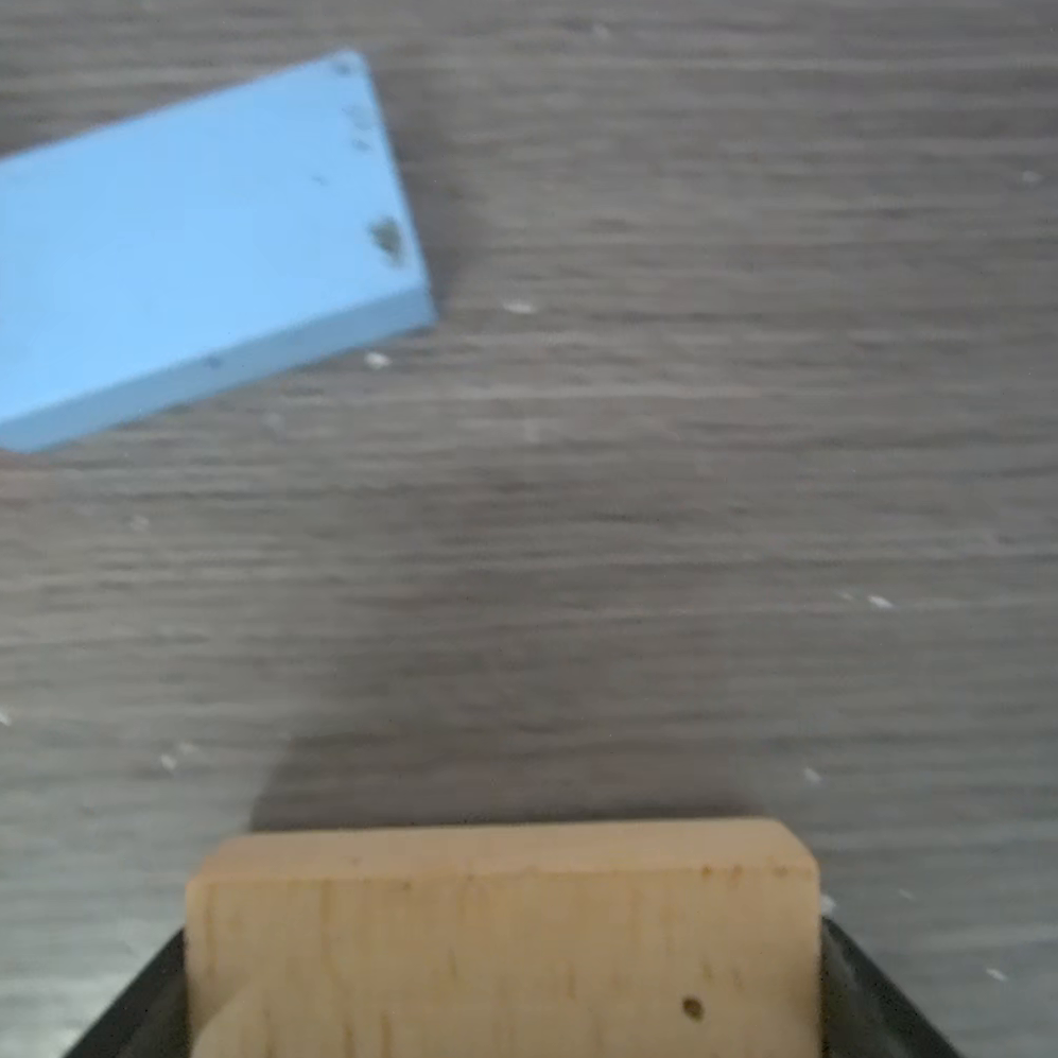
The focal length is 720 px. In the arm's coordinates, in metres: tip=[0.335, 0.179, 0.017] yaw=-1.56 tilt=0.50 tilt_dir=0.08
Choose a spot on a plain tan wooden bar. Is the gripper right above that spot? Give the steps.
Plain tan wooden bar: at (499, 940)
Going straight down, the gripper lands at: (517, 949)
Error right in the image: about -0.002 m
Error up in the image: about 0.008 m
Image right, in the arm's axes = (cos(yaw), sin(yaw)) = (cos(-1.56), sin(-1.56)) = (0.011, -1.000)
Image up, in the arm's axes = (-sin(yaw), cos(yaw)) = (1.000, 0.011)
Move = error right * image right + error up * image up = -0.002 * (0.011, -1.000) + 0.008 * (1.000, 0.011) = (0.008, 0.002) m
New position = tip + move = (0.335, 0.179) + (0.008, 0.002) = (0.343, 0.181) m
Distance to move = sqrt(0.008^2 + 0.002^2) = 0.008 m
Lined up (within 0.02 m)? 0.008 < 0.02, so yes
